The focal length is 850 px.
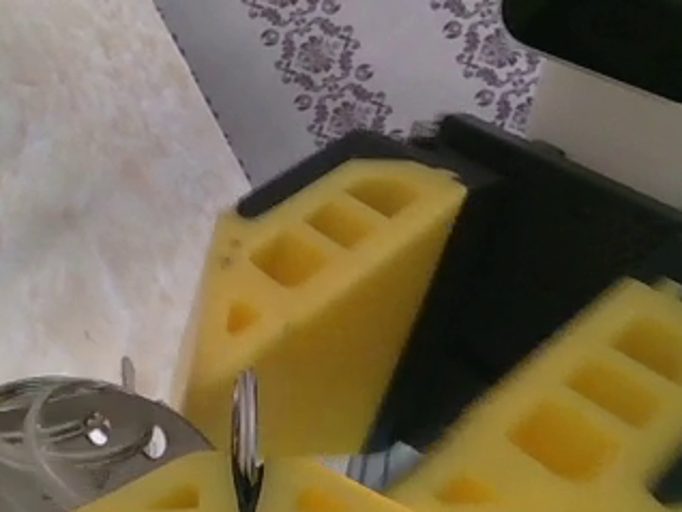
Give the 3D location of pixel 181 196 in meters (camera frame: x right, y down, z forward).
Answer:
(-0.098, -0.037, 0.508)

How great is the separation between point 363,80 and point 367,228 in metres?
0.56

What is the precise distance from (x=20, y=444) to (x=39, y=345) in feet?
0.74

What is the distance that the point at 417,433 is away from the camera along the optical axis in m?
0.18

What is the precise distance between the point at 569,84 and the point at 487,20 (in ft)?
1.69

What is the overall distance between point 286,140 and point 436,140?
1.796 feet

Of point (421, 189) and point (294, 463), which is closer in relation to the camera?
point (294, 463)

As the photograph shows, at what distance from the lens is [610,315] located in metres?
0.13

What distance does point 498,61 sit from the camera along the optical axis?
66.6cm

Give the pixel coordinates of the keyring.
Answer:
[249,453]

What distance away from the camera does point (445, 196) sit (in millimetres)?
146

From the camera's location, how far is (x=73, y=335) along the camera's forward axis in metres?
0.35

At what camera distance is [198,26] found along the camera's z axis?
2.235 feet

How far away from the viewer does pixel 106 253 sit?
0.40 m

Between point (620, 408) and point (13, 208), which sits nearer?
point (620, 408)

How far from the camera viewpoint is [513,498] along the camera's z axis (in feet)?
0.34

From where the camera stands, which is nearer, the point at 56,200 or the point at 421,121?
the point at 56,200

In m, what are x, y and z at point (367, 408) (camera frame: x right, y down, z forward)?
(0.005, 0.028, 0.159)
